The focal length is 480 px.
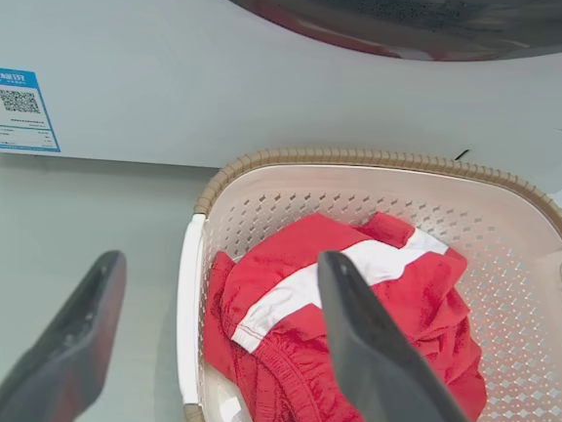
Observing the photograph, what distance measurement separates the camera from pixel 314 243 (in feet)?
1.282

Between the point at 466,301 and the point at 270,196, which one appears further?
the point at 466,301

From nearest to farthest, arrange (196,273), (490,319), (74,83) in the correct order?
1. (196,273)
2. (74,83)
3. (490,319)

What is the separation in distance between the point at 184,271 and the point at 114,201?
0.210m

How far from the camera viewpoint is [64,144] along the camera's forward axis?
0.422 metres

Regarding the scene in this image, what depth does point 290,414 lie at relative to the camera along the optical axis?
345 mm

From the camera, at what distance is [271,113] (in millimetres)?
399

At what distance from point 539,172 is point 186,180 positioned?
35.5 cm

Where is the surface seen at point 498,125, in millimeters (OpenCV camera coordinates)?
(182, -71, 434)

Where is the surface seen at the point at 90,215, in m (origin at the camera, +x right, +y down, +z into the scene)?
(-0.187, 0.004, 0.452)

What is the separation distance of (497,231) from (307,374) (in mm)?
200

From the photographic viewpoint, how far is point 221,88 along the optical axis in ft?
1.209

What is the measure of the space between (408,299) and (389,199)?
81mm

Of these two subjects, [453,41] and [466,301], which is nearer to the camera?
[453,41]

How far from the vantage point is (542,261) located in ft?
1.306

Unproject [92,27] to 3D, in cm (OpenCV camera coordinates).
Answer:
(-12.4, -12.0, 30.9)

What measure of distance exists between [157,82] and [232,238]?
5.27 inches

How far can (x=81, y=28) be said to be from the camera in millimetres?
310

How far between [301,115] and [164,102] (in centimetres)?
11.1

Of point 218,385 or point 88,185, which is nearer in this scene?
point 218,385

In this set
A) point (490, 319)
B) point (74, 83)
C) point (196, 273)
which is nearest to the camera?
point (196, 273)

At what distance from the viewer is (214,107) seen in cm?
38.9

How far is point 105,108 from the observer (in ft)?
1.251
